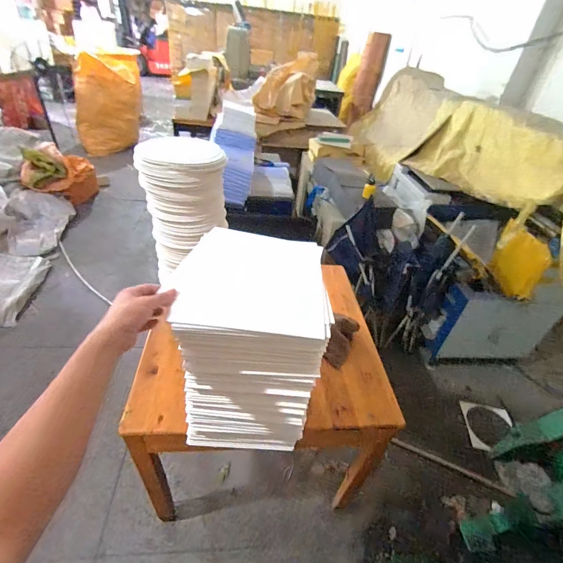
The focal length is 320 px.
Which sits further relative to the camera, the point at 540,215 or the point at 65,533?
the point at 540,215

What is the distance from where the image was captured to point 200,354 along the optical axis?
24.16 inches

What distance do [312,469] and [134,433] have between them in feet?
3.08

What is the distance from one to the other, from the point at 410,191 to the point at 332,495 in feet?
6.20

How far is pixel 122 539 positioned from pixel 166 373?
2.464 feet

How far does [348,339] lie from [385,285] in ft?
2.75

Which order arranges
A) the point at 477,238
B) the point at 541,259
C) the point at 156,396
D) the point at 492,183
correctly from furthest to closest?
the point at 477,238
the point at 492,183
the point at 541,259
the point at 156,396

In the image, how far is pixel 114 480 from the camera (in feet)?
4.26

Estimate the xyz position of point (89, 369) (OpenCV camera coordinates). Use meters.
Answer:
(-0.246, 0.112, 0.415)

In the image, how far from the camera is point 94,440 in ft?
4.40

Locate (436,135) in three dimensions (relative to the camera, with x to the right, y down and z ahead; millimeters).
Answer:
(1073, -1005, 2236)

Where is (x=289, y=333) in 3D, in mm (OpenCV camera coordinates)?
(14, 90, 560)

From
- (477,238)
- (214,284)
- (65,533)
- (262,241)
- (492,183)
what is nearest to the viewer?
(214,284)

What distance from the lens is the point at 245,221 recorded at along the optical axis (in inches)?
80.65

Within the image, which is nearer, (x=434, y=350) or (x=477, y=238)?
(x=434, y=350)

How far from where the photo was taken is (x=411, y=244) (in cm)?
188.5

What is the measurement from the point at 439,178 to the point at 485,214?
37.7 cm

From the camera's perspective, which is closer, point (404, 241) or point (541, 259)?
point (541, 259)

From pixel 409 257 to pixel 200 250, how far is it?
4.811ft

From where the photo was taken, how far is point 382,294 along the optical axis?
1889mm

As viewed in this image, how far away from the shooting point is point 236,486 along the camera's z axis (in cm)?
140.0

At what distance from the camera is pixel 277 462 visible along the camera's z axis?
1459 millimetres

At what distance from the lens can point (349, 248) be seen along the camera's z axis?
5.708 feet
